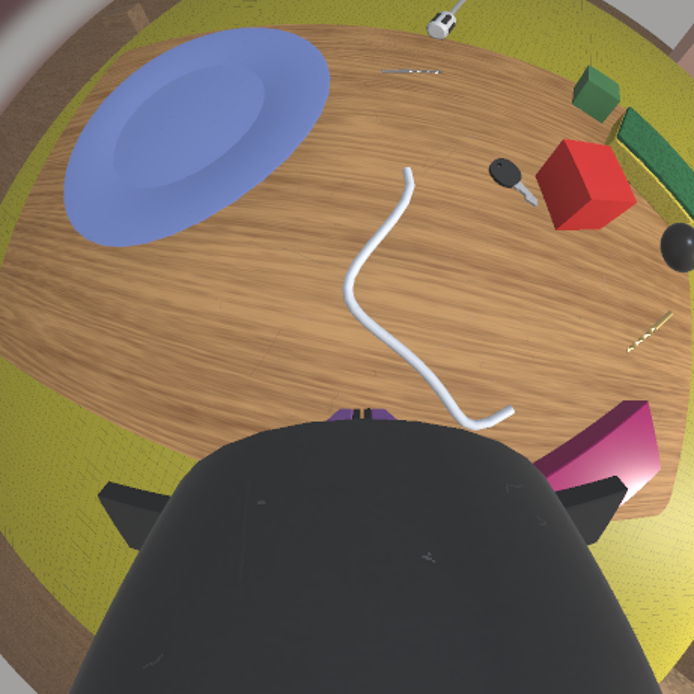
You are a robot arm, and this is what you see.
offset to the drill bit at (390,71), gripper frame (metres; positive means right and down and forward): [+0.026, -0.201, +0.195]
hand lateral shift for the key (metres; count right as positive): +0.109
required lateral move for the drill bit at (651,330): right
